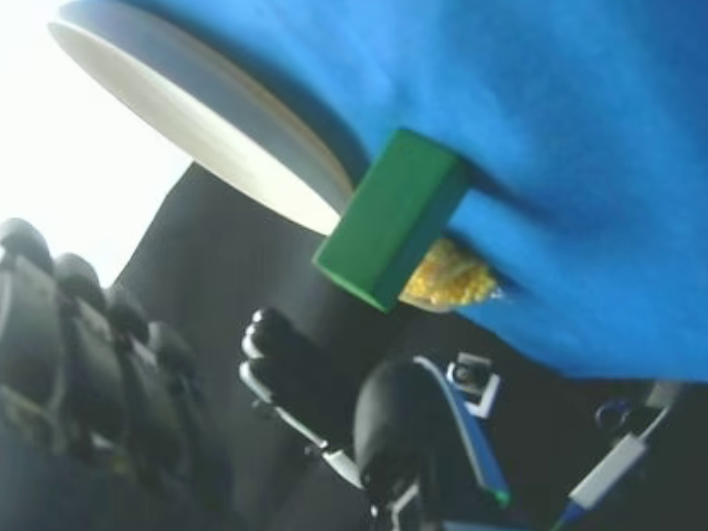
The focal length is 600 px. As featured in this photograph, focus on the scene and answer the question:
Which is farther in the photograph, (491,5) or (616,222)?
(616,222)

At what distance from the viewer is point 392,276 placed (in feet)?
0.712

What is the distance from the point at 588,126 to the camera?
0.148 meters

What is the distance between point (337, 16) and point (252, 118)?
9.6 cm

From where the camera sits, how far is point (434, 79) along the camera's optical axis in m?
0.174

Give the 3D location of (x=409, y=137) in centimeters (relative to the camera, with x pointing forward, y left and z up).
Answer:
(22.2, -1.9, 4.4)

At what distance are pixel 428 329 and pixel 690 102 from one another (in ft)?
1.472

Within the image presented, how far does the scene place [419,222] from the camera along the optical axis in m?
0.216

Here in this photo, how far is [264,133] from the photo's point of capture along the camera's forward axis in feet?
0.873

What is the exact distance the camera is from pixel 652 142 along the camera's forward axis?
0.138m

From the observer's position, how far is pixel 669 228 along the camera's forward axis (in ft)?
0.545

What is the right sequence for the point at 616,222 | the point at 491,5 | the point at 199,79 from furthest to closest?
the point at 199,79 → the point at 616,222 → the point at 491,5

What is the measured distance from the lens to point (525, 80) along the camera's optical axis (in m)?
0.147

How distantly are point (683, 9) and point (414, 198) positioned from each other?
119 millimetres

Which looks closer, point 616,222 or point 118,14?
point 616,222

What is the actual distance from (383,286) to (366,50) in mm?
77

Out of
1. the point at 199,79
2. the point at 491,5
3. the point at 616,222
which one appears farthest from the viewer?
the point at 199,79

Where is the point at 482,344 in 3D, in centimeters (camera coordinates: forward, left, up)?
(54.9, -11.5, -7.2)

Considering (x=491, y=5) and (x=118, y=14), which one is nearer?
(x=491, y=5)

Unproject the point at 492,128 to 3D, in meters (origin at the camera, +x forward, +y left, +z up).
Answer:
(0.180, -0.039, 0.038)

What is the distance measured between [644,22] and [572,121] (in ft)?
0.134

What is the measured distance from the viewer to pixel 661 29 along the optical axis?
0.358ft

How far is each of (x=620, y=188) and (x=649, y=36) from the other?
0.059m
